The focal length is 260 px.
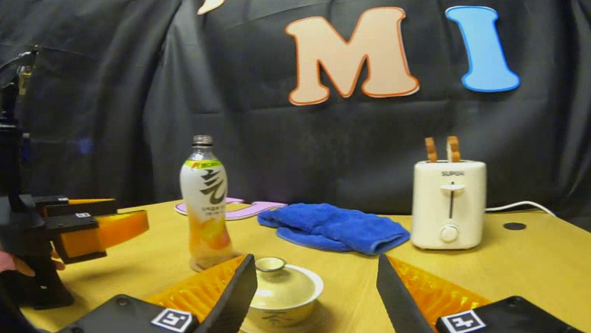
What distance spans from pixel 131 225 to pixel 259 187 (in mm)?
653

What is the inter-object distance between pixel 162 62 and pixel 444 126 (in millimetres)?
1212

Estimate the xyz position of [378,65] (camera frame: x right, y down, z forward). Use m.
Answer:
(0.224, -0.316, 0.604)

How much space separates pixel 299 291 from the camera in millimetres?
194

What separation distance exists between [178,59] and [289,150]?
2.522 feet

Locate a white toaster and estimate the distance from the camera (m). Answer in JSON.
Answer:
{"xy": [448, 203], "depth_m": 0.344}

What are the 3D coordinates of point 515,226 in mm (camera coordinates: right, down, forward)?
(484, 167, 382)

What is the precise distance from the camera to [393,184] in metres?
0.651

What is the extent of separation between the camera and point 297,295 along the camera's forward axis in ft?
0.622

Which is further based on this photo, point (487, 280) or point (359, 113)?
point (359, 113)

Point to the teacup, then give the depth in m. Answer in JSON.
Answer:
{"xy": [282, 292], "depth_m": 0.190}

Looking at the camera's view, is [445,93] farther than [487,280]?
Yes

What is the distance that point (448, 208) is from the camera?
0.344 metres

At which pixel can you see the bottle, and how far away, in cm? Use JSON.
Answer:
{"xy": [203, 203], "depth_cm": 32.4}

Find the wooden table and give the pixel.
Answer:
(542, 278)

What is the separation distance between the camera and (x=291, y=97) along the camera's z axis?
0.749 m

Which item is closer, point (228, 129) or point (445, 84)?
point (445, 84)

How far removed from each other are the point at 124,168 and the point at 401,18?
1212mm

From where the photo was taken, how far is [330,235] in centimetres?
46.0

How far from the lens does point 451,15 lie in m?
0.478

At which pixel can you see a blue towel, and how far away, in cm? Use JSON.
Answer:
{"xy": [335, 227], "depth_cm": 47.6}

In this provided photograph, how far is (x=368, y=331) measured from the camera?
7.63 inches
